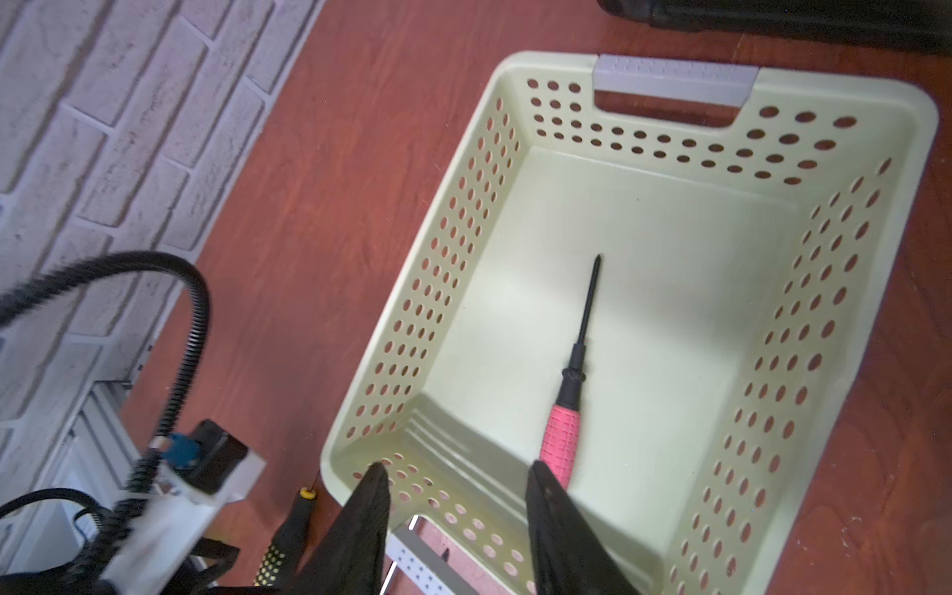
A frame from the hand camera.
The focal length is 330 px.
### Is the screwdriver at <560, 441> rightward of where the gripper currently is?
Yes

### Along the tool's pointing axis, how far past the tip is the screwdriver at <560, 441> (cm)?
Roughly 9.3 centimetres

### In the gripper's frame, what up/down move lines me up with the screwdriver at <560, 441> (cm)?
Down: 9.0 centimetres

